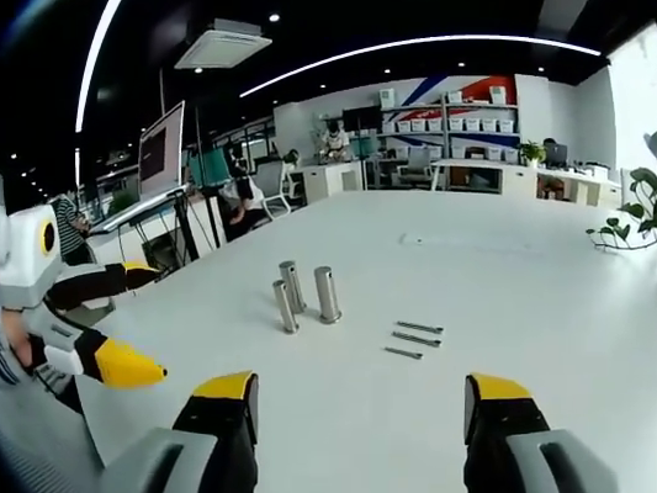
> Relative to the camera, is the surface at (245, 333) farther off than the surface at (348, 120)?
No.
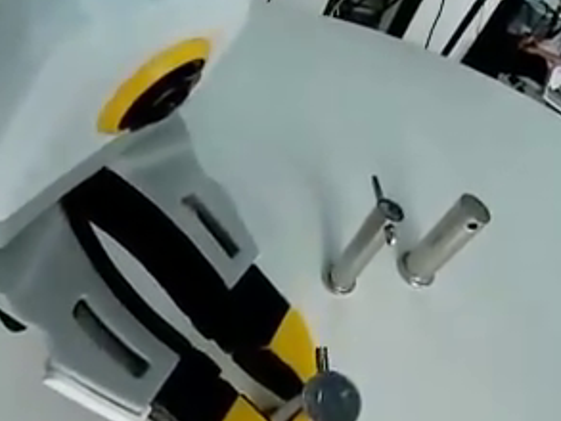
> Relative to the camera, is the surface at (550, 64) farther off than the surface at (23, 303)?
Yes.
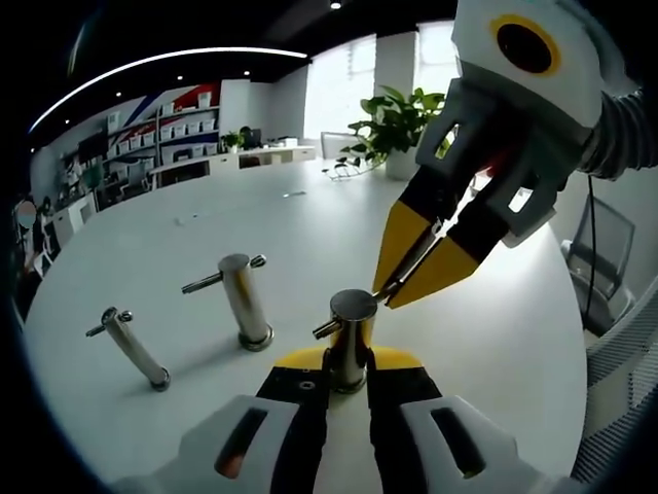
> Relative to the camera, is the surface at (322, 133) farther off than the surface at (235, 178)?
Yes.
